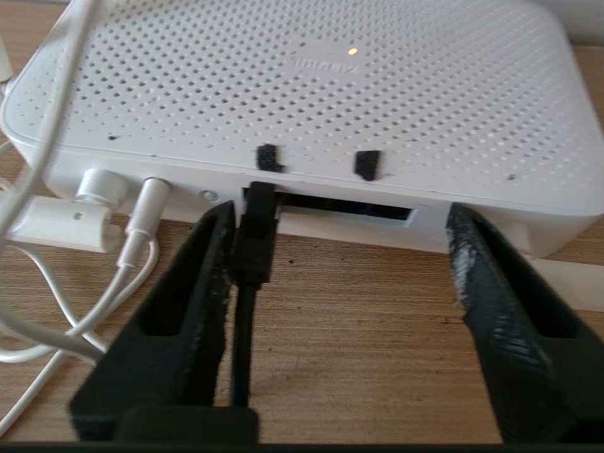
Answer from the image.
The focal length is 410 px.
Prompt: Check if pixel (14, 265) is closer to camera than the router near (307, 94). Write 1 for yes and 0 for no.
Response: 0

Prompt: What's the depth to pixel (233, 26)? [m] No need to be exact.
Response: 0.13 m

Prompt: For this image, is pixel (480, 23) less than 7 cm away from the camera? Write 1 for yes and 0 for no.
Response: 0

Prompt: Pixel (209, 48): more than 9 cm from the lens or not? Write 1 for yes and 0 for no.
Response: 1

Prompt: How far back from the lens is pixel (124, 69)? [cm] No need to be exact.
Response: 12 cm

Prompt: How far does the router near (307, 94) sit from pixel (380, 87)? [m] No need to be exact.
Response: 0.02 m

